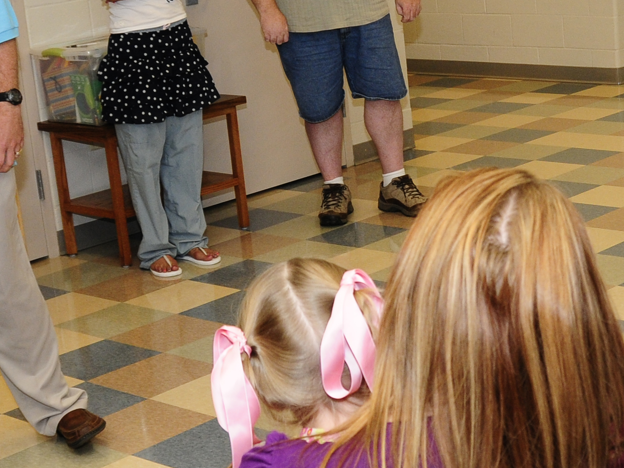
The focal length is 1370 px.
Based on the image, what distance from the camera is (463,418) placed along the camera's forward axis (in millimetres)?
1383

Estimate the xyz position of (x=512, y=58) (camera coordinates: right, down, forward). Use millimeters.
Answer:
(1345, -1177, 9171)

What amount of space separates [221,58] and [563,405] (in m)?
4.97

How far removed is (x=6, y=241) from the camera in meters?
3.70

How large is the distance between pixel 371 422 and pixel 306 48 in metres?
4.59

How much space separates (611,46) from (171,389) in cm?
521

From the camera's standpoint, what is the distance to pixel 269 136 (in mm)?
6496

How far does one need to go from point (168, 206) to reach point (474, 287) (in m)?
4.29

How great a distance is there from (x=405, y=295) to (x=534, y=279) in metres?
0.14

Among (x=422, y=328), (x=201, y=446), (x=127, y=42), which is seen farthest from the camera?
(x=127, y=42)

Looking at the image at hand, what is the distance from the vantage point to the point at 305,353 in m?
1.68

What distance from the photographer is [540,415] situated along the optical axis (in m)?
1.40

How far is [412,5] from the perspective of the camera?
19.6 ft

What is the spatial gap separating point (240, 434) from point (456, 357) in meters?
0.37

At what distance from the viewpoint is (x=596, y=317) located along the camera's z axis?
142 cm

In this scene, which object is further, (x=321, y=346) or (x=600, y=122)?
(x=600, y=122)

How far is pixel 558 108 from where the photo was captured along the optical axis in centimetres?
796

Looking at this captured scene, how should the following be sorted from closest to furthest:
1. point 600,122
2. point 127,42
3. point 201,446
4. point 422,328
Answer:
1. point 422,328
2. point 201,446
3. point 127,42
4. point 600,122

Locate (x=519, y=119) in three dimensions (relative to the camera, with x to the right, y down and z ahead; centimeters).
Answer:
(118, -65, 773)

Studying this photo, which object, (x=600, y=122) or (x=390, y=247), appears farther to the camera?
(x=600, y=122)

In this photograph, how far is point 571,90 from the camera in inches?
336

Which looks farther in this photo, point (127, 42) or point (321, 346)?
point (127, 42)

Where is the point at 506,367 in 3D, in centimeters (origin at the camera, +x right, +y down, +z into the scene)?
(20, 14, 139)
